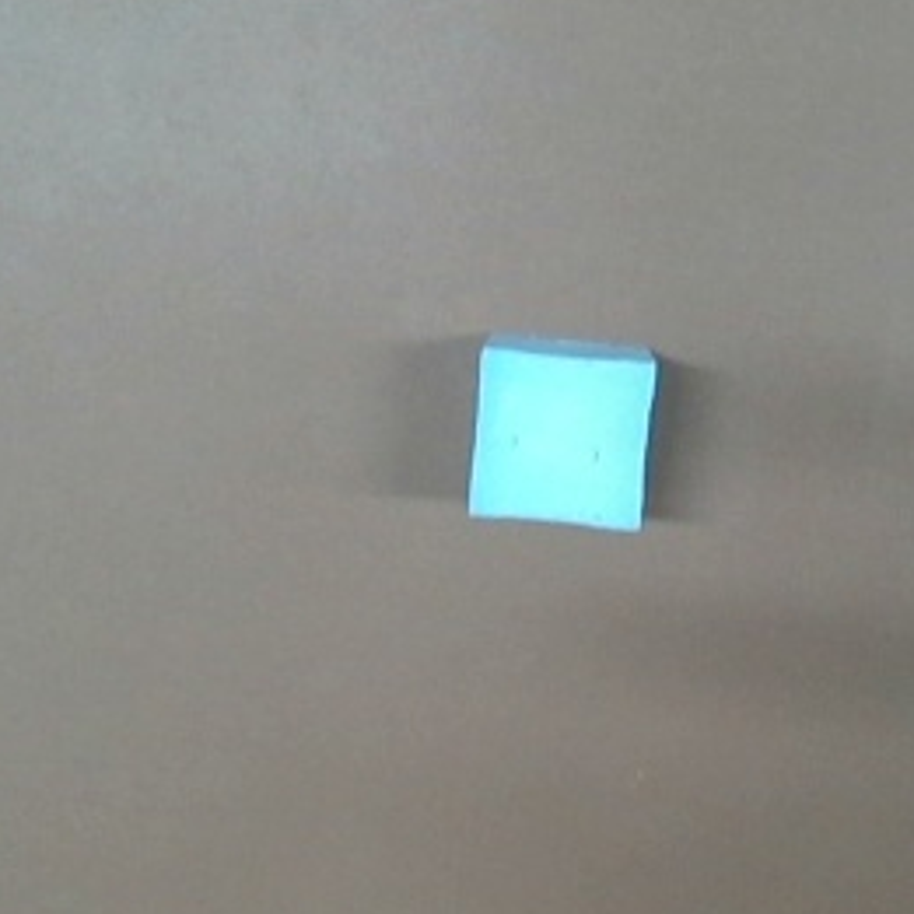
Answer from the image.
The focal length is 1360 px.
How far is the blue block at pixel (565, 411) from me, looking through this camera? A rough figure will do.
Looks like 0.47 m.
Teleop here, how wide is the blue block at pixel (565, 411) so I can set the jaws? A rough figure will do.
Somewhere near 0.06 m.
